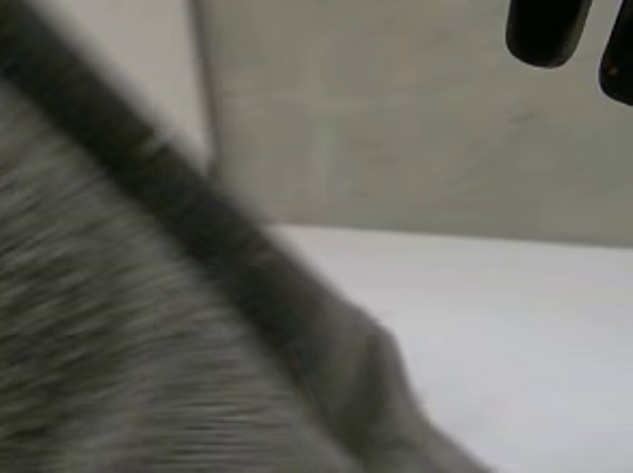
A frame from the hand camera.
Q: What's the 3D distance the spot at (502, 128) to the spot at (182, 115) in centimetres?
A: 36.6 cm
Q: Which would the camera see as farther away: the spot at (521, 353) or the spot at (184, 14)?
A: the spot at (184, 14)
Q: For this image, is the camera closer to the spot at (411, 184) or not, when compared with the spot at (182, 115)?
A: yes
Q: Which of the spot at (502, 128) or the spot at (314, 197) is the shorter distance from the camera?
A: the spot at (502, 128)
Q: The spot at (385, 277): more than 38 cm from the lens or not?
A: yes
